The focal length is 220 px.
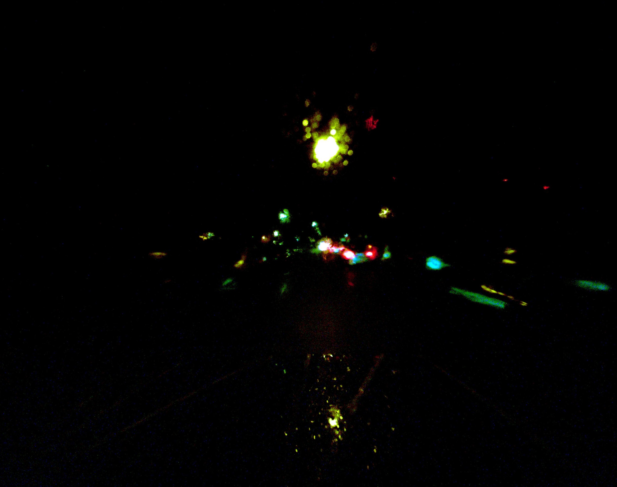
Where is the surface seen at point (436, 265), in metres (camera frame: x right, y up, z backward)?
(5.71, -0.89, -9.73)

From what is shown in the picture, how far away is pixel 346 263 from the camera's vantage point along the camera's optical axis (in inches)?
629

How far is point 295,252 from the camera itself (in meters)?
31.0

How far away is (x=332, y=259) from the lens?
64.0ft

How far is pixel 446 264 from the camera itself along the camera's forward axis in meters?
9.68

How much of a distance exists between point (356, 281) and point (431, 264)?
3865 millimetres

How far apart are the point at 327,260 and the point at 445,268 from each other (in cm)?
1016

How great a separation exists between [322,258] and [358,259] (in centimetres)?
912

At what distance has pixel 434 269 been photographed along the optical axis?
983cm

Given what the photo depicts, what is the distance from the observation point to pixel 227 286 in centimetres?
630

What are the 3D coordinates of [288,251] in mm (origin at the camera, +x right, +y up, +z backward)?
(-1798, -477, -18596)

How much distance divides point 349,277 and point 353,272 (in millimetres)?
1626

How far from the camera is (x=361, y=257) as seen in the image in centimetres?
1288

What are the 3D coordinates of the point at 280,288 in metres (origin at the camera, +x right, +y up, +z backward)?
(-1.14, -1.62, -8.29)

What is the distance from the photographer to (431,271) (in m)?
10.2

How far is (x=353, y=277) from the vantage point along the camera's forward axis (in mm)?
9611
